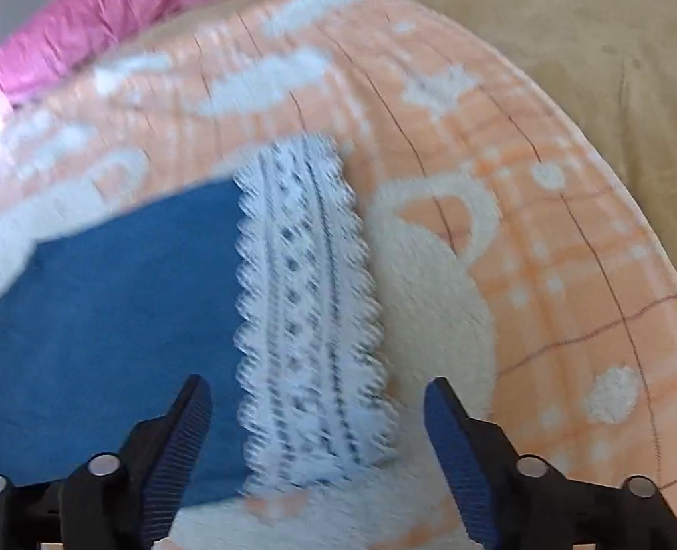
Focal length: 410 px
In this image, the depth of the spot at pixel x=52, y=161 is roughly 44.6 cm.
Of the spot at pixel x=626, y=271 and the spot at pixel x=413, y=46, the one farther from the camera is the spot at pixel x=413, y=46.
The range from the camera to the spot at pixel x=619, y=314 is 16.0 cm.
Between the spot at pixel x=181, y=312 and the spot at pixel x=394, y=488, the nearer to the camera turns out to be the spot at pixel x=394, y=488.
